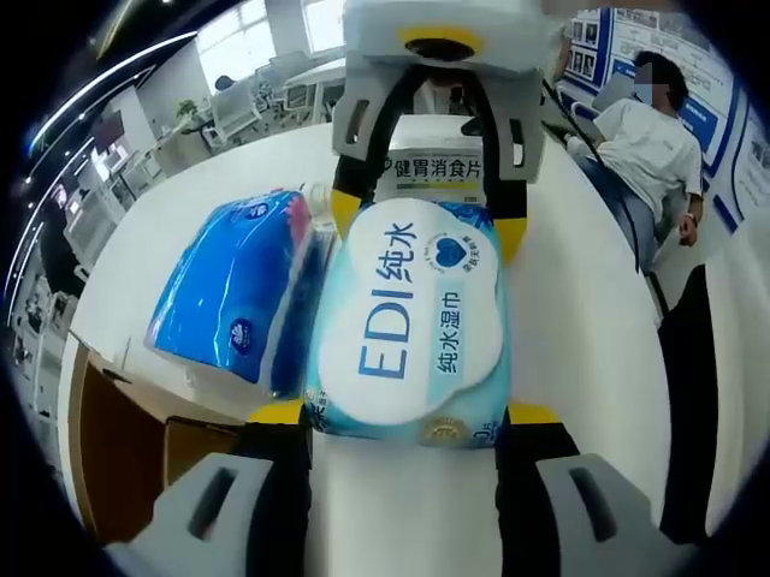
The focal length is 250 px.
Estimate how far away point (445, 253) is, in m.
0.11
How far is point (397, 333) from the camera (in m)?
0.10
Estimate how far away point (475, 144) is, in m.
0.17
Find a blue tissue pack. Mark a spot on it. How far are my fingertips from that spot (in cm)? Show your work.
Where the fingertips would meet: pixel (394, 390), depth ≈ 12.4 cm
Blue tissue pack: pixel (410, 357), depth ≈ 9.2 cm
Ahead = object depth - fingertip depth = 9.2 - 12.4 = -3.2 cm
Right of the fingertips ≈ 0.7 cm
Down from the fingertips ≈ -2.6 cm
Total distance = sqrt(ahead^2 + right^2 + down^2) = sqrt((-3.2)^2 + 0.7^2 + (-2.6)^2) = 4.2 cm
